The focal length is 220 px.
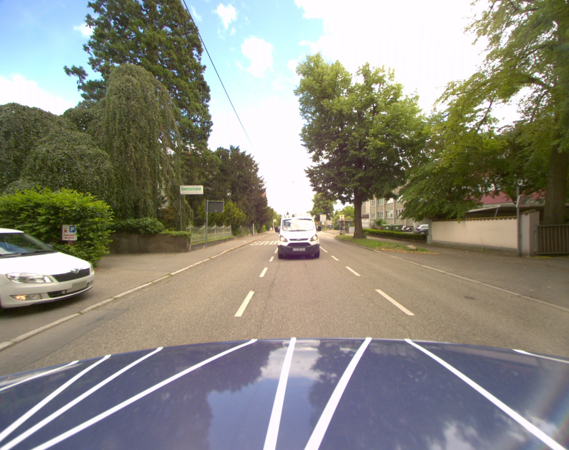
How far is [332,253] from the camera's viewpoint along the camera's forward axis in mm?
12844

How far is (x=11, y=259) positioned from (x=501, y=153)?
73.5ft

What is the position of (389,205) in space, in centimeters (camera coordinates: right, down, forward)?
(2312, -420, 4780)

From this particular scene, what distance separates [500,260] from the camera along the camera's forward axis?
8901 millimetres

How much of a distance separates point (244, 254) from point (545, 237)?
46.2 ft

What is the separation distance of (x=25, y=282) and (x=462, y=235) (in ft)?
56.5

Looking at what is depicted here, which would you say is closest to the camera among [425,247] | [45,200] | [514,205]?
[45,200]

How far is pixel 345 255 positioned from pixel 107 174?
451 inches

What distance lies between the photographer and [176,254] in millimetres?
12694

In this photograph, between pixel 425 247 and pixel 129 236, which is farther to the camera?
pixel 425 247

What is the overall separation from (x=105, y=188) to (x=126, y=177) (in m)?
1.53

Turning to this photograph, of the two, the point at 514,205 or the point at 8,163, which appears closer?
the point at 8,163

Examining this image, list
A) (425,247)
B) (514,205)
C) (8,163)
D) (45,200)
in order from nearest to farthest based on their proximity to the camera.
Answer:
(45,200) → (8,163) → (514,205) → (425,247)

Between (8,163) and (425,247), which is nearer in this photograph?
(8,163)

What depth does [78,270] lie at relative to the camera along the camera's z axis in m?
5.03

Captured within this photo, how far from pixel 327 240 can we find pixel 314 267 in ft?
48.8

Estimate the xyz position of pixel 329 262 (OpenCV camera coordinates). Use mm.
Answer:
(2048, 1662, 9838)

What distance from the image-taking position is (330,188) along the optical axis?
784 inches

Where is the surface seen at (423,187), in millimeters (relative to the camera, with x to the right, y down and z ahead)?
(8960, -2434, 13926)

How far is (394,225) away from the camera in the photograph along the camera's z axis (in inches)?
1523

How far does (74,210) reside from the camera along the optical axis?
7.28 meters

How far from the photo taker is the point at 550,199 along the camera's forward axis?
29.7 feet

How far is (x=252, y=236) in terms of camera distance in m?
30.8
